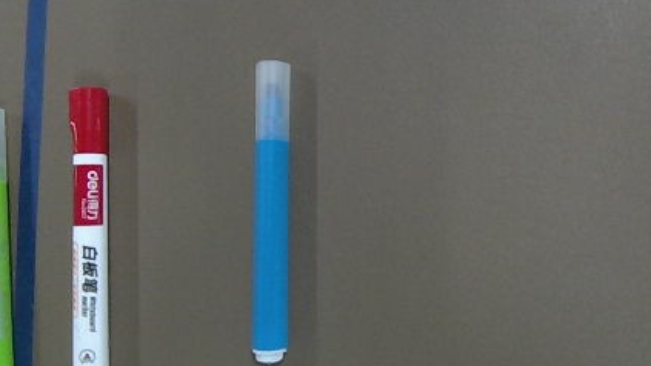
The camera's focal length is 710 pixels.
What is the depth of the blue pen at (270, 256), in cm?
31.2
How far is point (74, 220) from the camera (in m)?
0.322
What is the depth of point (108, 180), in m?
0.335
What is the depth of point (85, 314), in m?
0.318
